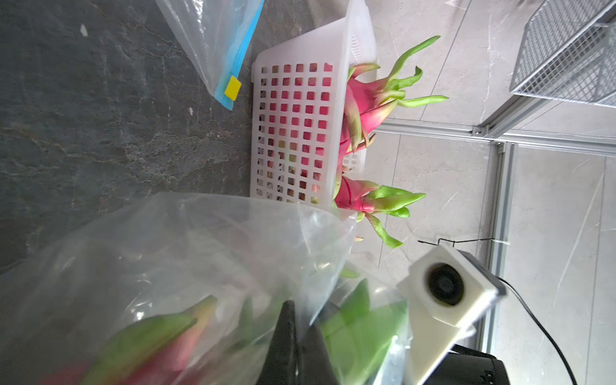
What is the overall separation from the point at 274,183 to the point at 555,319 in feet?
2.793

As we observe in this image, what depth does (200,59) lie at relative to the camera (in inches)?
5.01

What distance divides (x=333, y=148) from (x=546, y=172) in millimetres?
809

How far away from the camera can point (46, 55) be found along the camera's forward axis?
0.095 meters

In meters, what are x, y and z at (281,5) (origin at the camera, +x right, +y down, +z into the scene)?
(-0.032, -0.208, 0.268)

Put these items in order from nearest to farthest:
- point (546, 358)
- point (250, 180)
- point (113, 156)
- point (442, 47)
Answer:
point (113, 156)
point (250, 180)
point (442, 47)
point (546, 358)

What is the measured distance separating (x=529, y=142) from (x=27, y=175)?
945mm

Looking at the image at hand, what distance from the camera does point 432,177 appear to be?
2.542 ft

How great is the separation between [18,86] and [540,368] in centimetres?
102.7

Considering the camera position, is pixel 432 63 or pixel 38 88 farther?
pixel 432 63

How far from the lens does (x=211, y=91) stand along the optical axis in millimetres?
142

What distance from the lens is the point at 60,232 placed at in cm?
11.3

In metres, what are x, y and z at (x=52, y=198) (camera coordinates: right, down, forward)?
(-0.122, 0.003, 0.107)

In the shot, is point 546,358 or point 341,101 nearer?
point 341,101

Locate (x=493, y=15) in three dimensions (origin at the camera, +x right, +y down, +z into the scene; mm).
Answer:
(278, -250, 355)

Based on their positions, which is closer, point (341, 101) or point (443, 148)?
point (341, 101)

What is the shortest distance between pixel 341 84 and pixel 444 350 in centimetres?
17.2

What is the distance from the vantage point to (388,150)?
82.3 centimetres

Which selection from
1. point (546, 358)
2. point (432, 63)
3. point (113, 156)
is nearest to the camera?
point (113, 156)

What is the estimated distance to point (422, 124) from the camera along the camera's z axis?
2.508 feet

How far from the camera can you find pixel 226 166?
0.225 metres

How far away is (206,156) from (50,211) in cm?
10.5

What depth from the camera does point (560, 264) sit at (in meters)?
0.661
